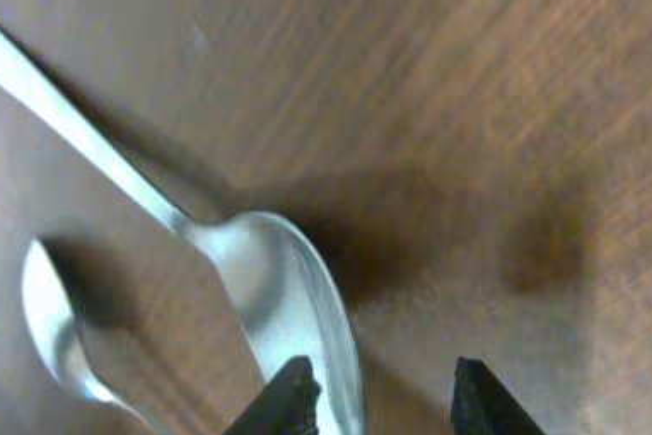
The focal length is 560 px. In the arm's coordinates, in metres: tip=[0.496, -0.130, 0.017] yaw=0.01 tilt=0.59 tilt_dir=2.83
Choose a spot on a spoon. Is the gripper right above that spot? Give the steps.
Spoon: pixel (287, 302)
Spot straight below the gripper: (442, 326)
Error right in the image ≈ -0.039 m
Error up in the image ≈ -0.004 m
Image right, in the arm's axes = (cos(yaw), sin(yaw)) = (cos(0.01), sin(0.01)) = (1.000, 0.010)
Image up, in the arm's axes = (-sin(yaw), cos(yaw)) = (-0.010, 1.000)
Move = error right × image right + error up × image up = -0.039 × (1.000, 0.010) + (-0.004) × (-0.010, 1.000) = (-0.039, -0.004) m
New position = tip + move = (0.496, -0.130) + (-0.039, -0.004) = (0.457, -0.134) m
Distance to move = √((-0.039)² + (-0.004)²) = 0.039 m
Lined up (within 0.02 m)? 0.039 ≥ 0.02, so no
